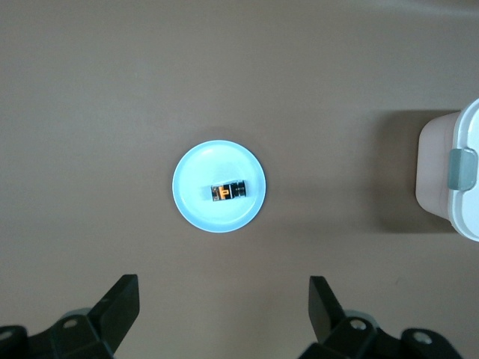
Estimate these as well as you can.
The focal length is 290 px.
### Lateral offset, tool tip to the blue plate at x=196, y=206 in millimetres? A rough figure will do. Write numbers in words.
left by eighty-four millimetres

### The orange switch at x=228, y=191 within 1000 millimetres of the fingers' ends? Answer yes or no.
yes

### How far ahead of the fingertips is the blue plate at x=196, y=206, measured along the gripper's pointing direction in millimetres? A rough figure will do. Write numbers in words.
four hundred thirty-three millimetres

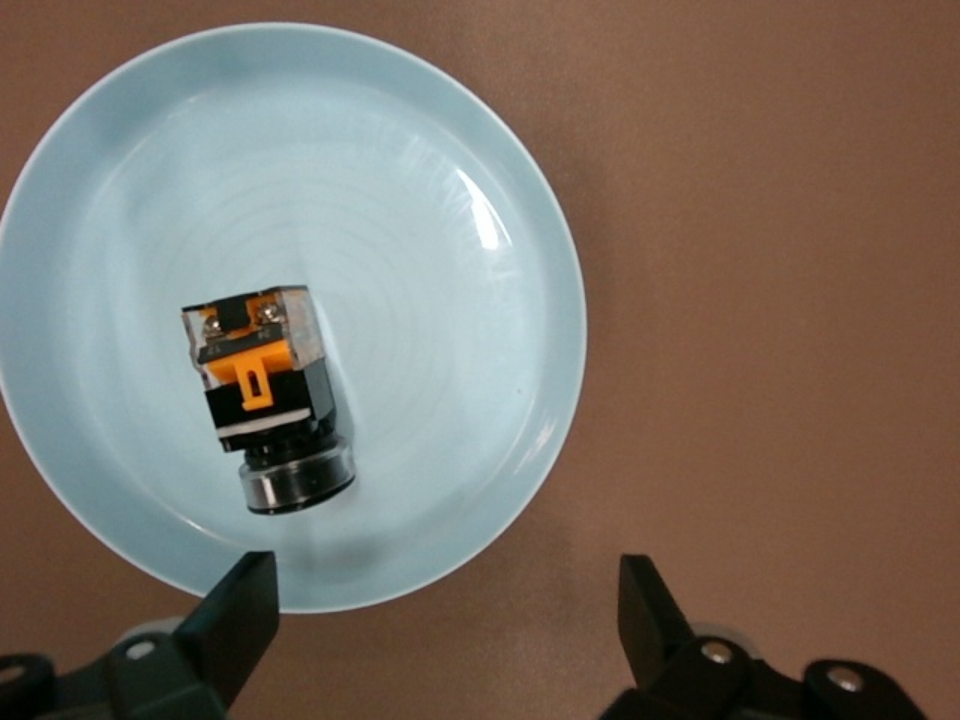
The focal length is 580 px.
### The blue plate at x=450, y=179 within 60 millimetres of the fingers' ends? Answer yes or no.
no

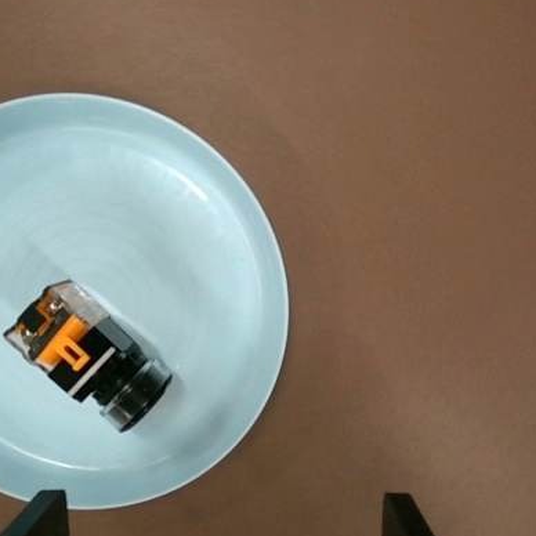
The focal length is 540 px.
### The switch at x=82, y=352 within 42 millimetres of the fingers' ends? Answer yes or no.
no

